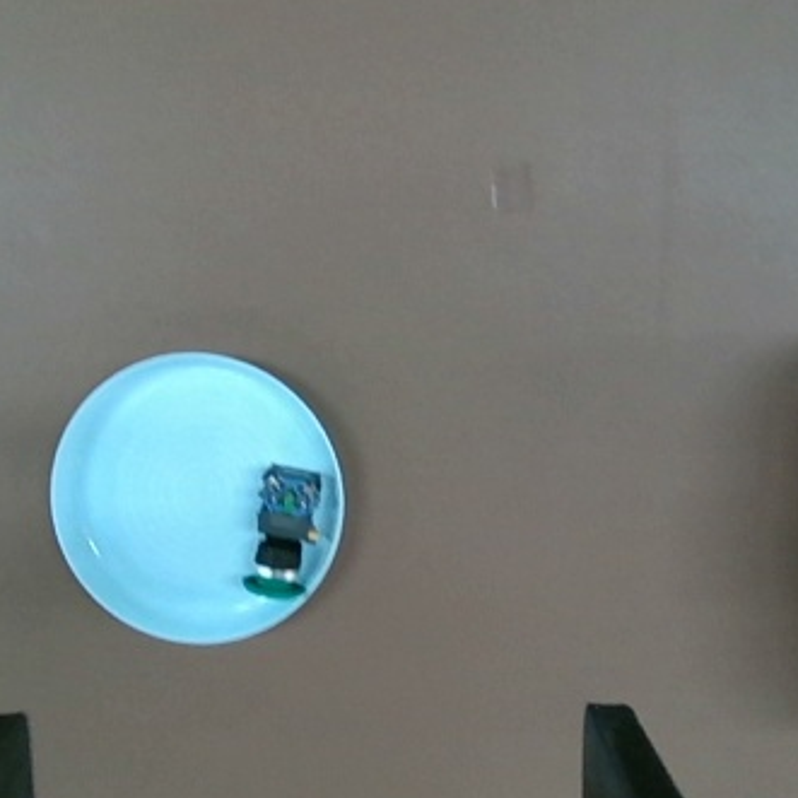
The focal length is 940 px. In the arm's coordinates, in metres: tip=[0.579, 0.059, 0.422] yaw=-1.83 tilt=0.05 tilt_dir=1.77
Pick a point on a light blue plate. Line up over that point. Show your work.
Light blue plate: at (167, 447)
Spot straight below the gripper: (389, 394)
Gap right in the image ≈ -0.142 m
Gap up in the image ≈ -0.030 m
Image right, in the arm's axes = (cos(yaw), sin(yaw)) = (cos(-1.83), sin(-1.83)) = (-0.256, -0.967)
Image up, in the arm's axes = (-sin(yaw), cos(yaw)) = (0.967, -0.256)
Move = gap right · image right + gap up · image up = -0.142 · (-0.256, -0.967) + (-0.030) · (0.967, -0.256) = (0.007, 0.145) m
Goal = tip + move = (0.579, 0.059) + (0.007, 0.145) = (0.586, 0.204) m
Distance to move = √(0.007² + 0.145²) = 0.145 m
Lined up to begin with (within 0.02 m)? 0.145 ≥ 0.02, so no
